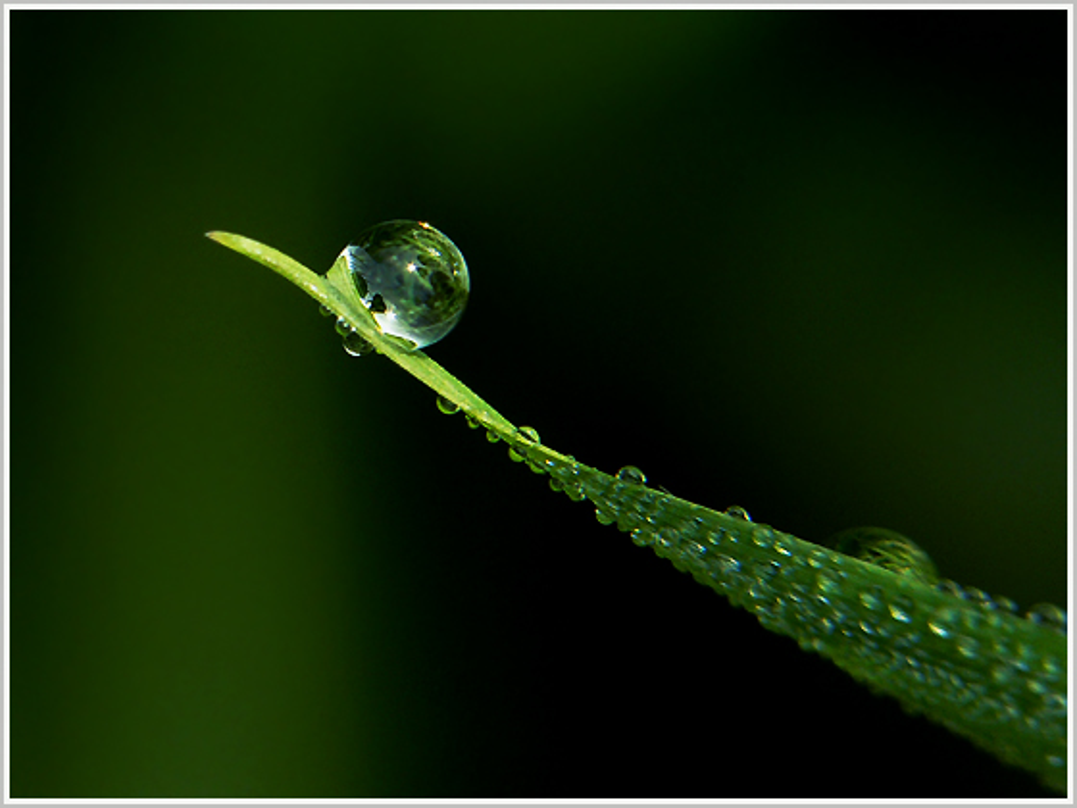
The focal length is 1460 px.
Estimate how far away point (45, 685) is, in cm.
4.7
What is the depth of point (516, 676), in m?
0.047
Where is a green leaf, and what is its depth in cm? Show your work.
Location: (799, 580)
Edges: (210, 233), (1064, 730)
Size in the image = sqrt((1064 - 210)**2 + (730 - 233)**2) = 988 px
Real size ~ 1.5 cm
Depth = focal length * real size / size in the image = 1460 * 1.5 / 988 = 2.2 cm
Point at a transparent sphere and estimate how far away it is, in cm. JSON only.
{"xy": [410, 279], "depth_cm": 3.2}
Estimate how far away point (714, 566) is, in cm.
2.3
